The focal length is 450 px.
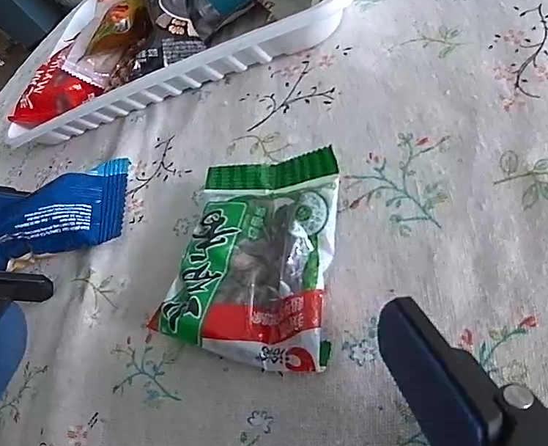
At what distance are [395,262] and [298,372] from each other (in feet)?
0.154

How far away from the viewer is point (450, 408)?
0.255ft

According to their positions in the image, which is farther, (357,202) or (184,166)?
(184,166)

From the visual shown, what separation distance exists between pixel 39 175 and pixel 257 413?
25.7cm

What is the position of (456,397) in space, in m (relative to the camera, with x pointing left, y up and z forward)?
(-0.036, -0.033, 0.076)

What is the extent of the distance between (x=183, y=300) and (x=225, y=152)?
8.4 cm

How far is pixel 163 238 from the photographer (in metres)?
0.202

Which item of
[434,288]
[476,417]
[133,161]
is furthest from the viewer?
[133,161]

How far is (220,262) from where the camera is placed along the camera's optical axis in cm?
16.0

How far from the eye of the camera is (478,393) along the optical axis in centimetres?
7.5

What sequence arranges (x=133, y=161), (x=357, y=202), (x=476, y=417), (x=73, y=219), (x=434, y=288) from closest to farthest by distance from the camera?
(x=476, y=417), (x=434, y=288), (x=357, y=202), (x=73, y=219), (x=133, y=161)

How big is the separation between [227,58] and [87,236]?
0.116m

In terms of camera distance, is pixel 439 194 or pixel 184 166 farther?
pixel 184 166

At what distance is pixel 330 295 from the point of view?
0.150m

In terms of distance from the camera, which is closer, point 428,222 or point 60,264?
point 428,222

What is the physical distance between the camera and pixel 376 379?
0.127 meters

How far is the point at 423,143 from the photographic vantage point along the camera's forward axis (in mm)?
161

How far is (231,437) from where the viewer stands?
13.6 cm

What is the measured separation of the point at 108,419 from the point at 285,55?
0.646 feet

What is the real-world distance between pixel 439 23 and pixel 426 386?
16.5 cm

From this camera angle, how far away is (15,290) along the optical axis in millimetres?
194

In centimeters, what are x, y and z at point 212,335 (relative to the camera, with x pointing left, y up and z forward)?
(1.9, -3.7, 14.4)

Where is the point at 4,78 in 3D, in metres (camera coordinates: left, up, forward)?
(1.670, 0.892, 2.339)
